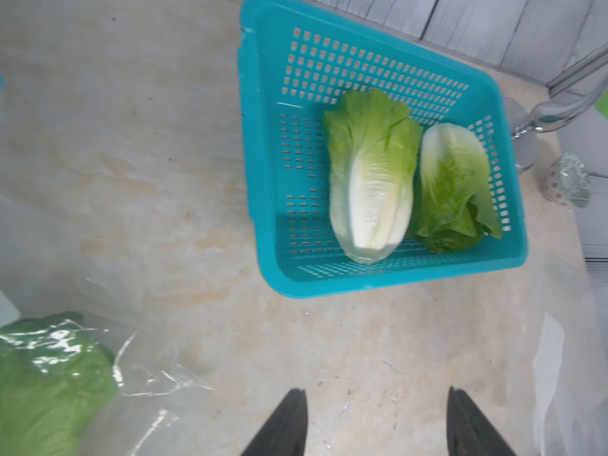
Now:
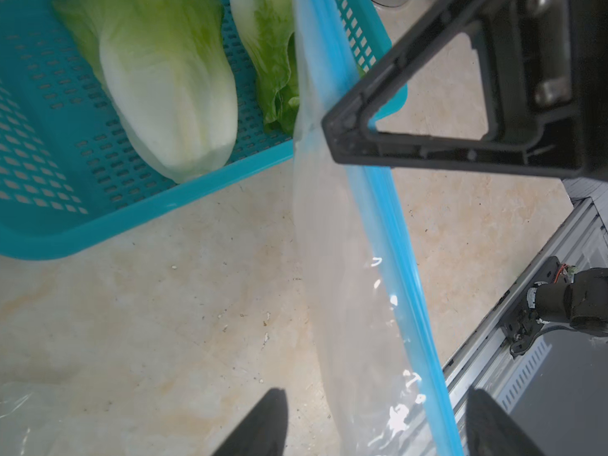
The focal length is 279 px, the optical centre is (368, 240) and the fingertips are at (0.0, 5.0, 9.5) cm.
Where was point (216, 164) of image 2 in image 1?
[382, 255]
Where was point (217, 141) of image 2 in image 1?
[391, 240]
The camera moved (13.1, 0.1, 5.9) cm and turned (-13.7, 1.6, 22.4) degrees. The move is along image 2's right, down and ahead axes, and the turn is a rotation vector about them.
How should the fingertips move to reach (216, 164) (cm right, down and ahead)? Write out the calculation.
Match in image 1: (382, 255)
Lens distortion: small
Without the rotation = (382, 255) rotated by (13.7, -1.6, -22.4) degrees = (366, 184)
Shift in x = 366 − 216 = 150 px
Pixels from centre = 366 − 368 = -2 px
Depth = (focal length × move right − pixels from centre × move ahead) ÷ shift = (279 × 13.1 − (-2) × 5.9) ÷ 150 = (3654.9 − (-11.8)) ÷ 150 = 3666.7 ÷ 150 = 24.4 cm
Right of the camera ≈ -13.4 cm
Down from the camera ≈ -6.3 cm
From the fingertips = (right, down, depth) − fingertips = (-13.4, -6.3, 24.4) − (0.0, 5.0, 9.5) = (-13.4, -11.3, 14.9) cm
If I closed now, would that point be between the fingertips? no
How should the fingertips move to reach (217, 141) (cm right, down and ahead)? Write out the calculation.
Match in image 1: (391, 240)
Lens distortion: small
Without the rotation = (391, 240) rotated by (13.7, -1.6, -22.4) degrees = (369, 166)
Shift in x = 369 − 217 = 152 px
Pixels from centre = 369 − 368 = 1 px
Depth = (focal length × move right − pixels from centre × move ahead) ÷ shift = (279 × 13.1 − 1 × 5.9) ÷ 152 = (3654.9 − 5.9) ÷ 152 = 3649 ÷ 152 = 24.0 cm
Right of the camera ≈ -13.1 cm
Down from the camera ≈ -8.0 cm
From the fingertips = (right, down, depth) − fingertips = (-13.1, -8.0, 24.0) − (0.0, 5.0, 9.5) = (-13.1, -13.0, 14.5) cm
If I closed now, would that point be between the fingertips? no
